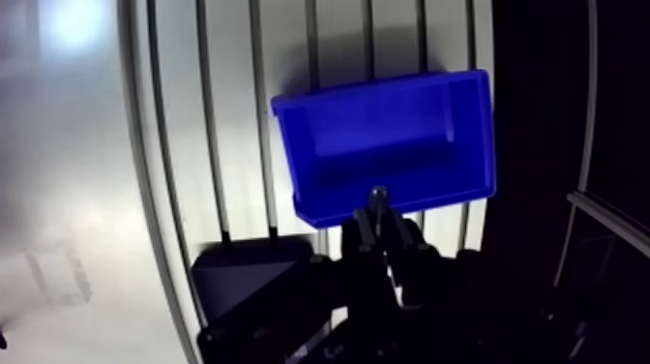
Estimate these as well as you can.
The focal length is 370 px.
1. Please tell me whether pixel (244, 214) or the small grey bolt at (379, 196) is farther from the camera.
pixel (244, 214)
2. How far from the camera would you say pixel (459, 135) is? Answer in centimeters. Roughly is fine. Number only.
32
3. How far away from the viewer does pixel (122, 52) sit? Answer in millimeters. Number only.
301
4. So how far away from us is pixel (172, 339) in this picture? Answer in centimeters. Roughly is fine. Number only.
41
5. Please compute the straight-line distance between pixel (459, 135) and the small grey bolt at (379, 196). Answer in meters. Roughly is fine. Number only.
0.18
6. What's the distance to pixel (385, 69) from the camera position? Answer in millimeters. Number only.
320
